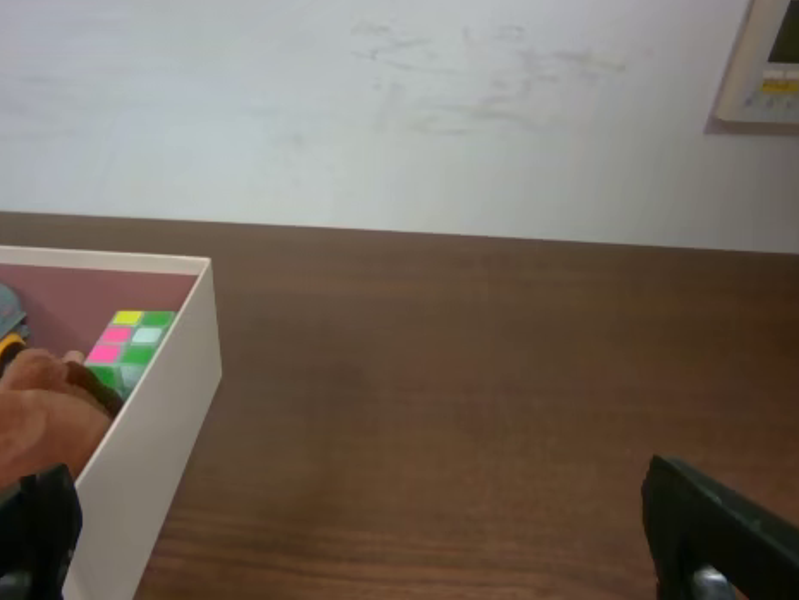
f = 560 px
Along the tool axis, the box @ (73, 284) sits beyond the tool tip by 25.4 cm.
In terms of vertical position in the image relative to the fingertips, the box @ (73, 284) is further up.
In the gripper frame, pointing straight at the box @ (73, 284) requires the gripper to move down.
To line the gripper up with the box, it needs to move 17.7 cm to the left.
